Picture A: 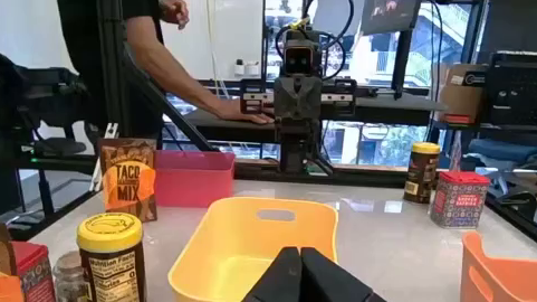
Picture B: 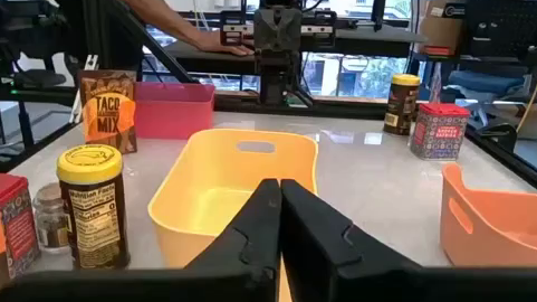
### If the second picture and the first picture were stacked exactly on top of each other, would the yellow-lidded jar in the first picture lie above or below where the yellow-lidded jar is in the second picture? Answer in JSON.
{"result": "below"}

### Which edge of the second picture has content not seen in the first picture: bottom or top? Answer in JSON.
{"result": "bottom"}

